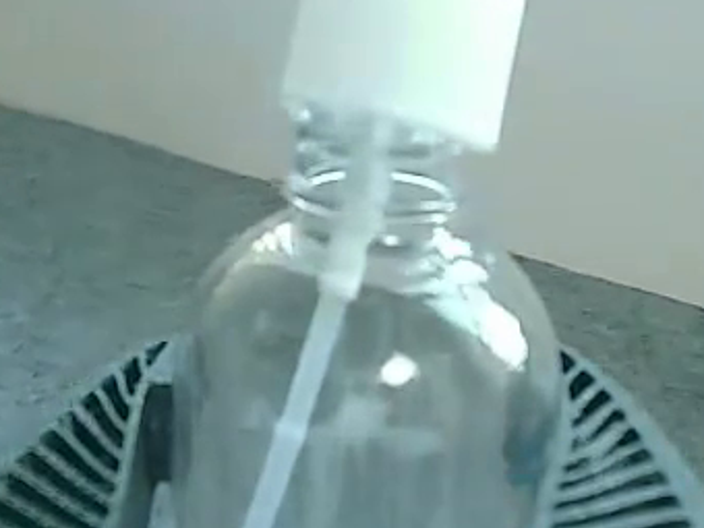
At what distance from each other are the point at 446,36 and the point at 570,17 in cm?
35.9

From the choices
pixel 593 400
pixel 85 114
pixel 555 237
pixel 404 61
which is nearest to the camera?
pixel 404 61

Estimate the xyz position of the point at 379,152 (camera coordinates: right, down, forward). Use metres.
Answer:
(0.003, -0.011, 0.093)

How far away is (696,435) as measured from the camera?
401 millimetres

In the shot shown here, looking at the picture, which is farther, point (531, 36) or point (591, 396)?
point (531, 36)

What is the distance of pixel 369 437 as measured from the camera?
9.5 centimetres

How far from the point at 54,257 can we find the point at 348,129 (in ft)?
1.343

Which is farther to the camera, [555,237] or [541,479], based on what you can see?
[555,237]

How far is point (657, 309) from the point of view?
1.526ft

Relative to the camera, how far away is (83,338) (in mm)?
424

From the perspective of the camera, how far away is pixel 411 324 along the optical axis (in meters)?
0.095

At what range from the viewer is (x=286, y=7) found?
0.483m

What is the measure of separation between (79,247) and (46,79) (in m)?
0.160

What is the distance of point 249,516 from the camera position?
0.335 ft

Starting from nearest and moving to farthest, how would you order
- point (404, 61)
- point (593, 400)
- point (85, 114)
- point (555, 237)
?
1. point (404, 61)
2. point (593, 400)
3. point (555, 237)
4. point (85, 114)

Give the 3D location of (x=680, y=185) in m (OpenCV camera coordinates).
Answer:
(0.152, -0.037, 0.444)

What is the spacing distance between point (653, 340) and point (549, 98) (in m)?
0.122

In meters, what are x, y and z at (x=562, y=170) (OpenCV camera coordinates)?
(0.103, -0.046, 0.465)

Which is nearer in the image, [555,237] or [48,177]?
[555,237]

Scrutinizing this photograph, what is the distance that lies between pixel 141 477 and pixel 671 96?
375mm

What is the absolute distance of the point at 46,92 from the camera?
591mm

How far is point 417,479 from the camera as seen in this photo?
0.097 m

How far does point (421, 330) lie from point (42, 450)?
0.040m
